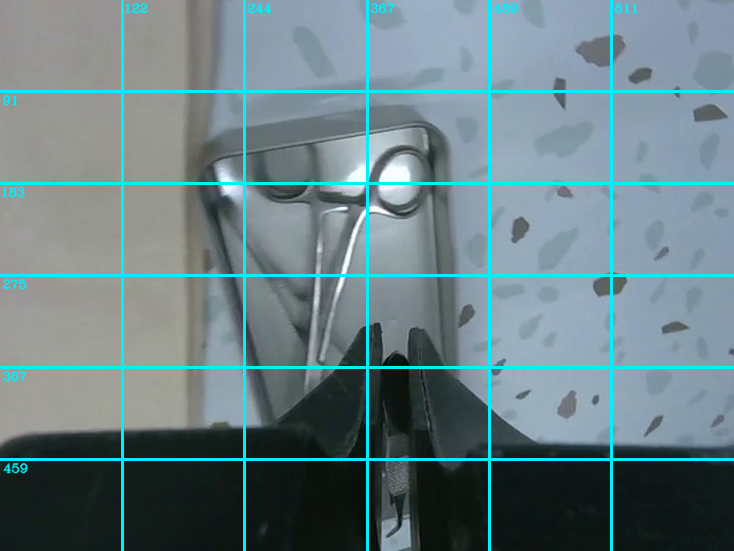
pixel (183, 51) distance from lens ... 7 inches.
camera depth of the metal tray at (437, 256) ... 9 inches.
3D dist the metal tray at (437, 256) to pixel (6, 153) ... 6 inches.
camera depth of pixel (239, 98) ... 7 inches.
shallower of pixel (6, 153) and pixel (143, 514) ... Pixel (143, 514).
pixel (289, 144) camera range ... 8 inches.
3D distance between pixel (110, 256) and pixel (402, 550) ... 10 inches.
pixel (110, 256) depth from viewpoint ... 8 inches.
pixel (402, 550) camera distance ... 13 inches.
